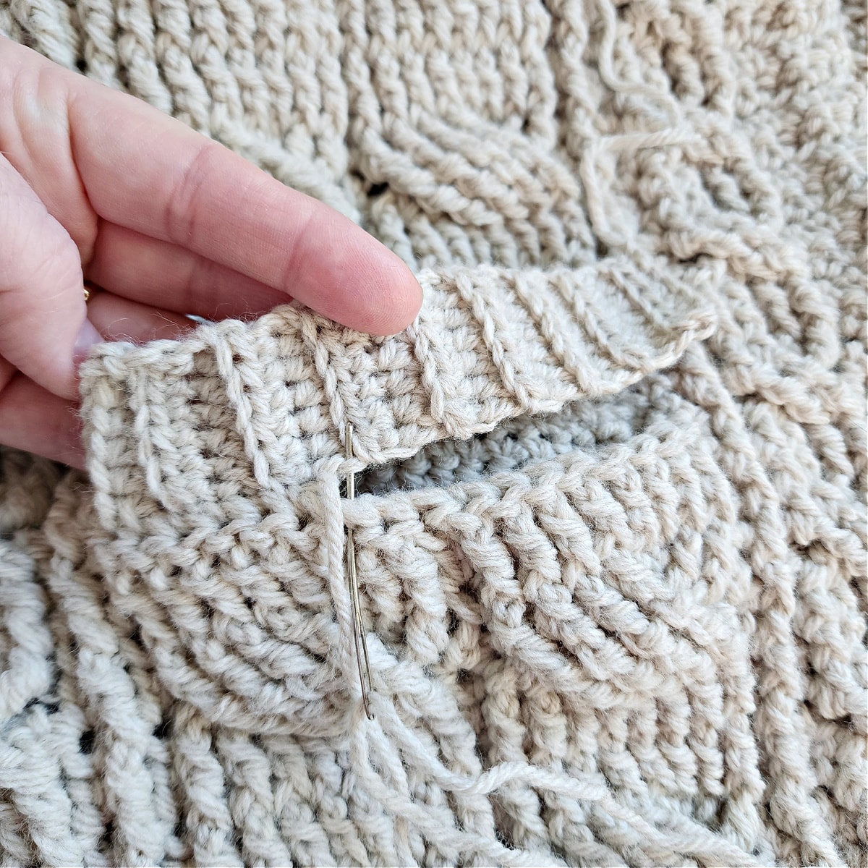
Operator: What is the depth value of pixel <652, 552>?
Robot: 0.215 m
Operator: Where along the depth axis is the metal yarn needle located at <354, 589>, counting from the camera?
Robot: 0.202 m
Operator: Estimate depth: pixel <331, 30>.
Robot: 0.237 m
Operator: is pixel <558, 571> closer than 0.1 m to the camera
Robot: Nope
